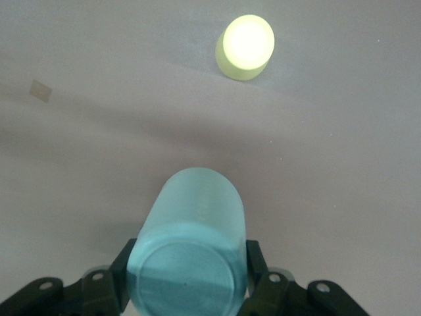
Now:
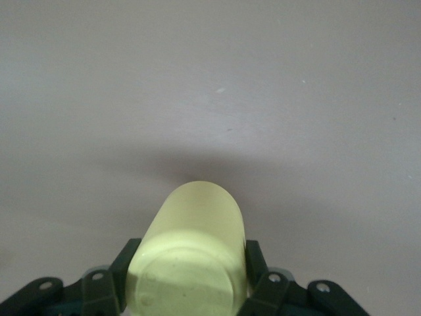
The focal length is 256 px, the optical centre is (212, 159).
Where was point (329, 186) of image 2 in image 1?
[310, 44]
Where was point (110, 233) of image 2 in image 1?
[134, 74]
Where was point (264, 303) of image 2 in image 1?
on the gripper
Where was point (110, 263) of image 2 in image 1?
on the gripper
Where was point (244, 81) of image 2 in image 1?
out of view
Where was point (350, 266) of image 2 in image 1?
[319, 112]
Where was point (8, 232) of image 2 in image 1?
[54, 69]
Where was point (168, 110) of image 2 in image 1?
out of view
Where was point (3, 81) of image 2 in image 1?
out of view
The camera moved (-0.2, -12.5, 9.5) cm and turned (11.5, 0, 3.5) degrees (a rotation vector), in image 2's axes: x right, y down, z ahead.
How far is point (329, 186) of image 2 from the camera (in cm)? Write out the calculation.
Same point in image 1: (310, 44)
Lens distortion: small
Without the rotation = (310, 44) rotated by (-11.5, 0, -3.5) degrees = (298, 96)
Shift in y = 96 - 186 = -90 px
Pixels from centre = 96 - 159 = -63 px
Depth = (focal length * move down - pixels from centre * move ahead) / shift = (256 * (-12.5) - (-63) * 9.5) / (-90) = (-3200 - (-598.5)) / (-90) = -2601.5 / (-90) = 28.9 cm
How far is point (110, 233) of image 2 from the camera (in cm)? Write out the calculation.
Same point in image 1: (134, 74)
Lens distortion: small
Without the rotation = (134, 74) rotated by (-11.5, 0, -3.5) degrees = (134, 133)
Shift in y = 133 - 233 = -100 px
Pixels from centre = 133 - 159 = -26 px
Depth = (focal length * move down - pixels from centre * move ahead) / shift = (256 * (-12.5) - (-26) * 9.5) / (-100) = (-3200 - (-247)) / (-100) = -2953 / (-100) = 29.5 cm
